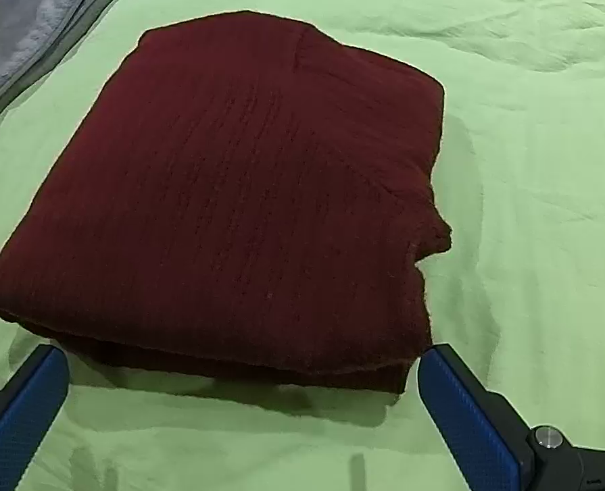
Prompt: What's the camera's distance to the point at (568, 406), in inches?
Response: Approx. 6.2in

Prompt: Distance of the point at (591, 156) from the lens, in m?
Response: Approx. 0.238m

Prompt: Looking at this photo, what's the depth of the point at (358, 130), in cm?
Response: Approx. 21.3cm

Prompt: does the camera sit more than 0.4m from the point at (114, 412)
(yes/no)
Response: No

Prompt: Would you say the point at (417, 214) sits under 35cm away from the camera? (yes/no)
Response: Yes

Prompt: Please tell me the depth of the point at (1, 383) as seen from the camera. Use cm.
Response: Approx. 20.0cm

